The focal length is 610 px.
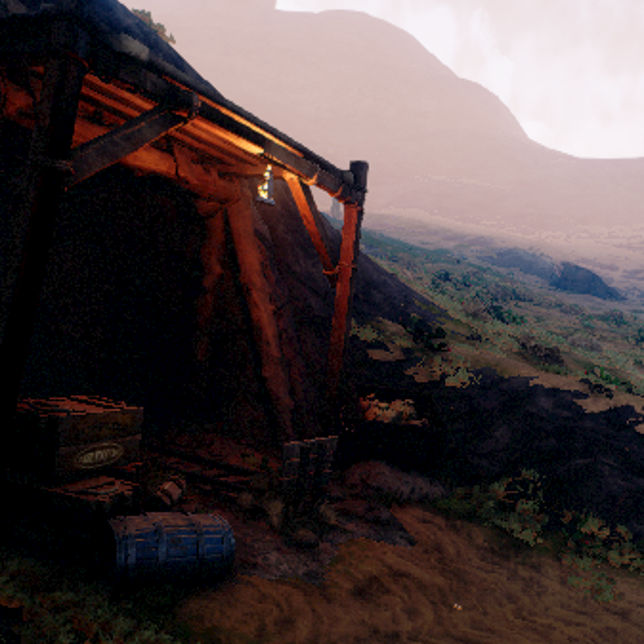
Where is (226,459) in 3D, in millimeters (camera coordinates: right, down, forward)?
(-1390, 2080, 9327)

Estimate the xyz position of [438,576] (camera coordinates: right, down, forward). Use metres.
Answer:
(1.32, 2.92, 6.60)

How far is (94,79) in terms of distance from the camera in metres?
7.91

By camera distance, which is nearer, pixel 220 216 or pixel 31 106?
pixel 31 106

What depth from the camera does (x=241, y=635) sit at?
4.89 m

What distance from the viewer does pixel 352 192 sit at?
9803 mm

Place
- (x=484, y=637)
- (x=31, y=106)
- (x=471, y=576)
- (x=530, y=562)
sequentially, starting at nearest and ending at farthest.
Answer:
(x=484, y=637) < (x=471, y=576) < (x=530, y=562) < (x=31, y=106)

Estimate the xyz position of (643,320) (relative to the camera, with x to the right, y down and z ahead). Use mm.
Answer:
(21171, -290, 37939)

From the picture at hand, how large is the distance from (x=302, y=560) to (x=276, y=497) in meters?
1.02

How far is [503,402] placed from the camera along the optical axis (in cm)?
1084

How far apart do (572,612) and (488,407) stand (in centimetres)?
495

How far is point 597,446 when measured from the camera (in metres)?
9.89

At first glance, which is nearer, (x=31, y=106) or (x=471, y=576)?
(x=471, y=576)

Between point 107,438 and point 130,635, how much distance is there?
7.29 feet

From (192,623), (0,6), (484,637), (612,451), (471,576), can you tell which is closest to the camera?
(192,623)

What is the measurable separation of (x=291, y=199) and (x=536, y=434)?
24.4ft

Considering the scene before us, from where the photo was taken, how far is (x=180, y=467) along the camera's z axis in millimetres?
8578

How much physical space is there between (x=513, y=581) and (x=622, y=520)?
10.7 ft

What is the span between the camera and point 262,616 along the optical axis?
5.26 meters

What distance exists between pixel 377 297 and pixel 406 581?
9210 mm

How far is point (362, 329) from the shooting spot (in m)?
12.9

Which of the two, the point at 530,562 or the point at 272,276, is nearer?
the point at 530,562

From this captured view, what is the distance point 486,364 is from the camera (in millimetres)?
12170
